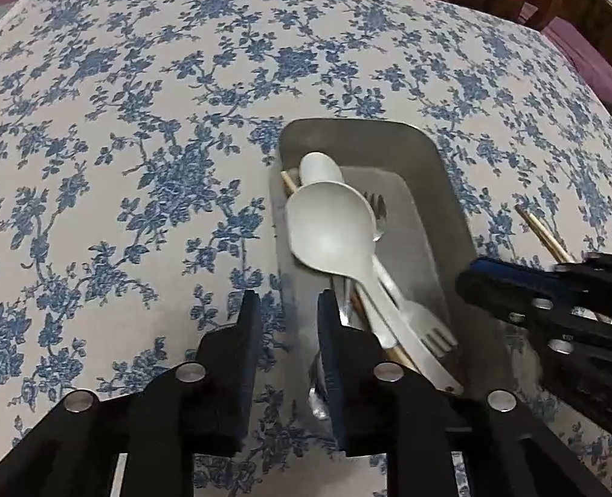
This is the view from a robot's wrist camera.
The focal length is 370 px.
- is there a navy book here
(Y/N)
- N.
- Say the depth of the spot at column 244, row 188.
- About 28.2 centimeters.
- Using depth, how far is the spot at column 350, row 95 from the worktop @ column 61, row 185?
- About 29.0 centimeters.
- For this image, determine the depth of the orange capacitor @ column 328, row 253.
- Orange capacitor not visible.
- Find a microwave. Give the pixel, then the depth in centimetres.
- Can't see any microwave.
- I'm trying to tell which is farther from the camera, the spot at column 549, row 178 or the spot at column 151, row 142.
- The spot at column 549, row 178.
